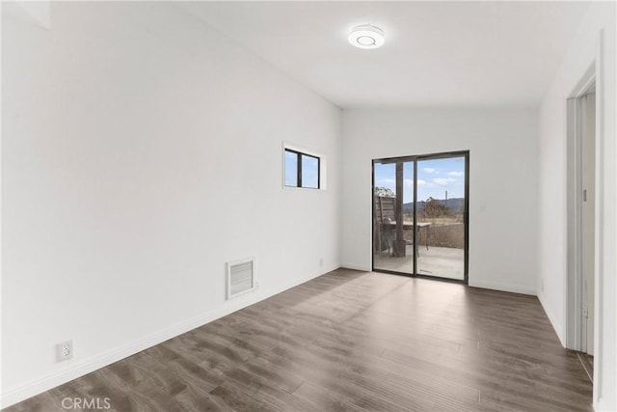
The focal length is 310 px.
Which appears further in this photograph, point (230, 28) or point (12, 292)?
point (230, 28)

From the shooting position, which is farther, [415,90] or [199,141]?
[415,90]

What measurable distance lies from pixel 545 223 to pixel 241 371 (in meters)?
3.61

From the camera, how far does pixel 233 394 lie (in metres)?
1.98

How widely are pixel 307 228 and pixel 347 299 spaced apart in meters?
1.33

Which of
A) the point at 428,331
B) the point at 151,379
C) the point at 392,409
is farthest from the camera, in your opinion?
the point at 428,331

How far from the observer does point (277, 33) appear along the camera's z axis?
10.1 feet

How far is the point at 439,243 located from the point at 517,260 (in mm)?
1039

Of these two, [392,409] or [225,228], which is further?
[225,228]

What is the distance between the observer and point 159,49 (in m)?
2.73

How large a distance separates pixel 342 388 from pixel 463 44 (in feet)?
9.78

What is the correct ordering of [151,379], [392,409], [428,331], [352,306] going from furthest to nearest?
[352,306], [428,331], [151,379], [392,409]

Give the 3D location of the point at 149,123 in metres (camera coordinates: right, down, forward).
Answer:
(-1.36, -0.71, 2.65)

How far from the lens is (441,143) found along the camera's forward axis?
15.5ft

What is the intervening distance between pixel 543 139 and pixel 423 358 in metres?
3.04

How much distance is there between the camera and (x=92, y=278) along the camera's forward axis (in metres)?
2.27

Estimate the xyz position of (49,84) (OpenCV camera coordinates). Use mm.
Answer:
(-1732, -813, 2061)

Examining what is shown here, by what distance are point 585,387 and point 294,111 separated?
4.05 metres

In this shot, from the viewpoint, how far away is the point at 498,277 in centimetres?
431

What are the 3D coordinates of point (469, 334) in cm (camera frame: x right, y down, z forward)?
(150, 119, 285)

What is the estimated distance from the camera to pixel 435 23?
2.53m

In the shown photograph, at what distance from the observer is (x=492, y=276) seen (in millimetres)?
4363

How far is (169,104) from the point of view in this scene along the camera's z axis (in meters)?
2.80
